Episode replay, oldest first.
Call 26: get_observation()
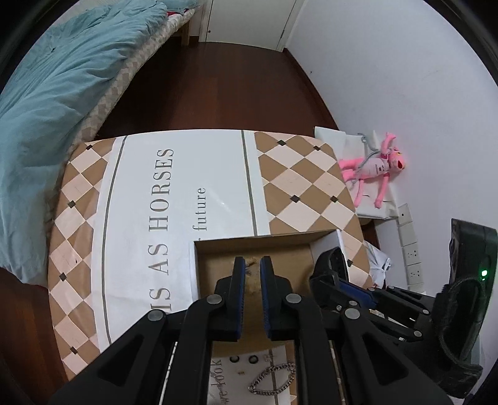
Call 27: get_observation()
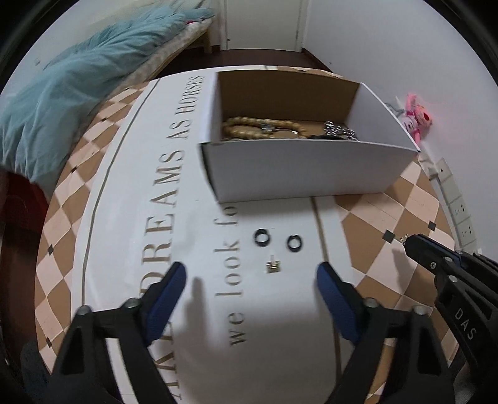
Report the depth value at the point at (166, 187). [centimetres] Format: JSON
{"answer_cm": 17.1}
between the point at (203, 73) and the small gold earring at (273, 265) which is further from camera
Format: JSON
{"answer": "point at (203, 73)"}
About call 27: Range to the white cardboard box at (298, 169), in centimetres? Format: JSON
{"answer_cm": 13.0}
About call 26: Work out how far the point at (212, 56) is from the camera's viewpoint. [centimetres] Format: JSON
{"answer_cm": 124.5}
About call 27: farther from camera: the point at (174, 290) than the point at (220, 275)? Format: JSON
{"answer": false}
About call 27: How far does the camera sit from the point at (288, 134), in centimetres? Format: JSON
{"answer_cm": 20.4}
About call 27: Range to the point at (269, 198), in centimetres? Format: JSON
{"answer_cm": 16.6}
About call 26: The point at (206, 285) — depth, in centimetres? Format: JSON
{"answer_cm": 22.8}
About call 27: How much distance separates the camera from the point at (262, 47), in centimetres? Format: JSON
{"answer_cm": 159.0}
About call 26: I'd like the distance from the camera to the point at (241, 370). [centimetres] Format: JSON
{"answer_cm": 19.4}
